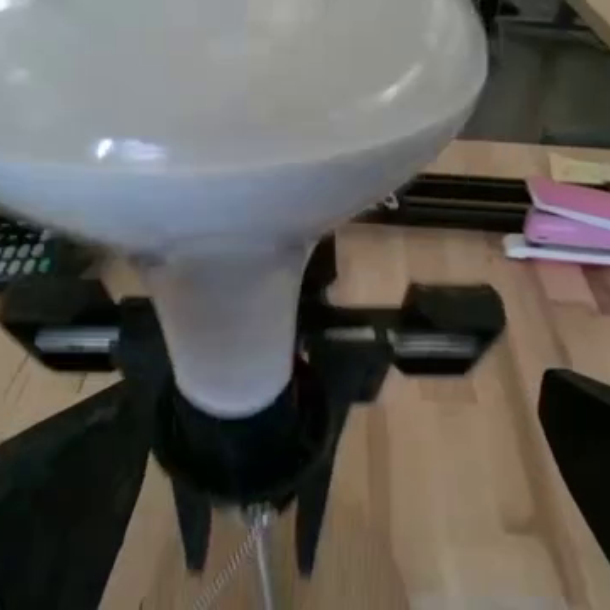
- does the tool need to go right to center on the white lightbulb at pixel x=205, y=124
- No
